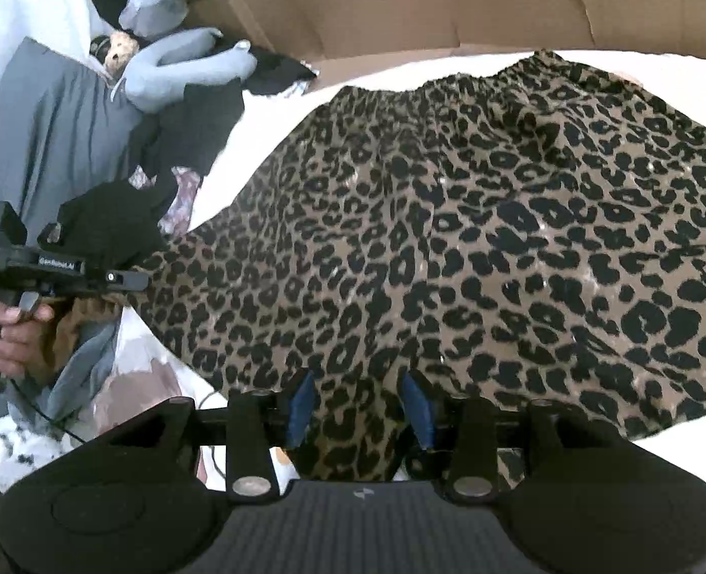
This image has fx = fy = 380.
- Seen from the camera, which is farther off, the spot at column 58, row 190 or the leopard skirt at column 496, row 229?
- The spot at column 58, row 190 is deeper.
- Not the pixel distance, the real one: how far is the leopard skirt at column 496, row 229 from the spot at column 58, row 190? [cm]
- Best guess: 76.0 centimetres.
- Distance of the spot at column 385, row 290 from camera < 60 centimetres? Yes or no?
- yes
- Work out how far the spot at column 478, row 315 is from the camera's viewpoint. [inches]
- I'd estimate 9.2 inches.
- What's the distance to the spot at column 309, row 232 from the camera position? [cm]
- That's 35.7 centimetres.
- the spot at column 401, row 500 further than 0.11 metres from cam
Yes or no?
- no
